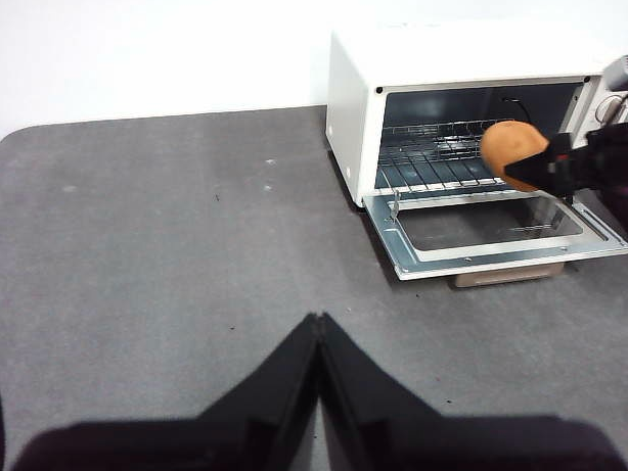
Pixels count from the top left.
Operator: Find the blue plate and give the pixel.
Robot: not in this picture
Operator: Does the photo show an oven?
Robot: yep
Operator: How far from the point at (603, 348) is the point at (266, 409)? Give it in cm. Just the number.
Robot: 53.5
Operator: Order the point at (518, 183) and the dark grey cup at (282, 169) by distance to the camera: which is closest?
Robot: not in frame
